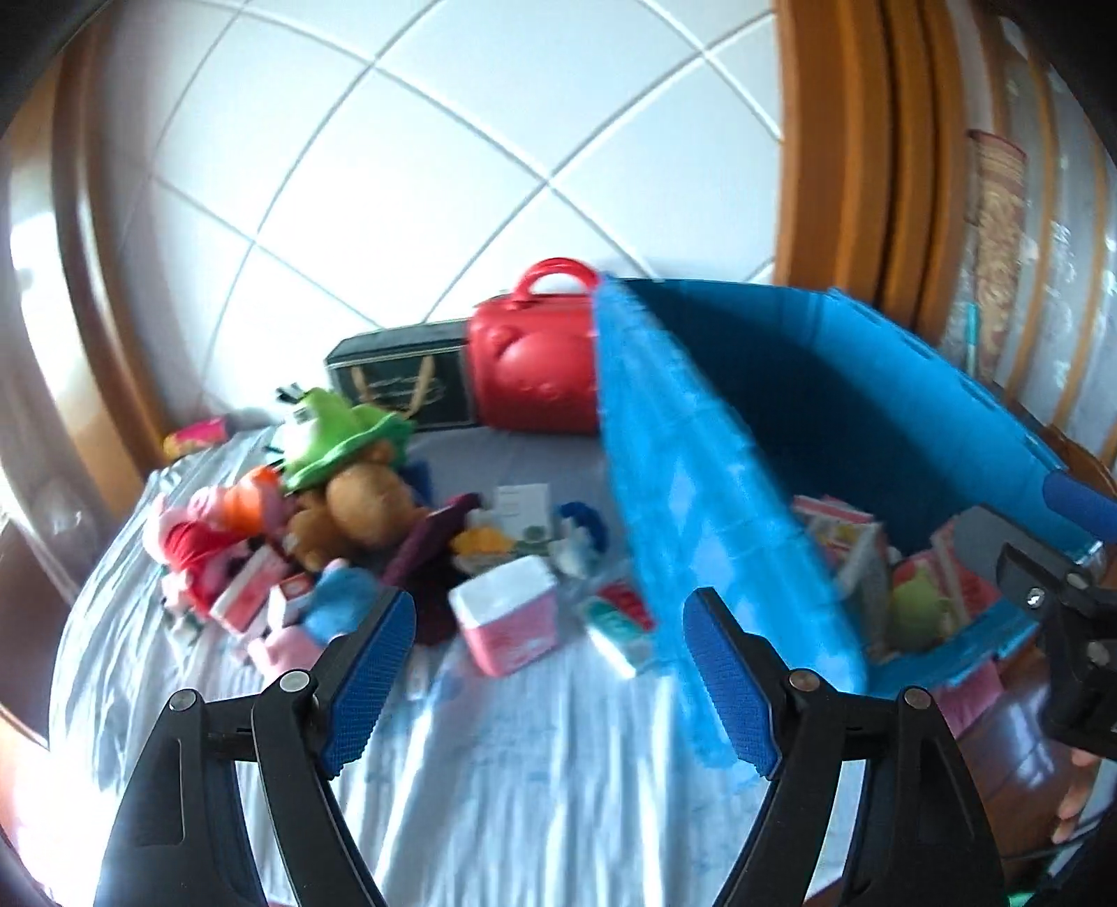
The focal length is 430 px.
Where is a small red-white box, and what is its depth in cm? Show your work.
Location: (506, 609)
Edges: (465, 638), (556, 594)
Span in the image = sqrt((556 - 465)**2 + (638 - 594)**2) = 101 px
Real span ~ 9.4 cm
Distance = focal length * real span / span in the image = 430 * 9.4 / 101 = 40.0 cm
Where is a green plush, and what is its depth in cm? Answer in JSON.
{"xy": [323, 436], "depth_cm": 52.2}
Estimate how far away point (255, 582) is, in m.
0.428
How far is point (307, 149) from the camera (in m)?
0.533
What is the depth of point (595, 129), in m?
0.575
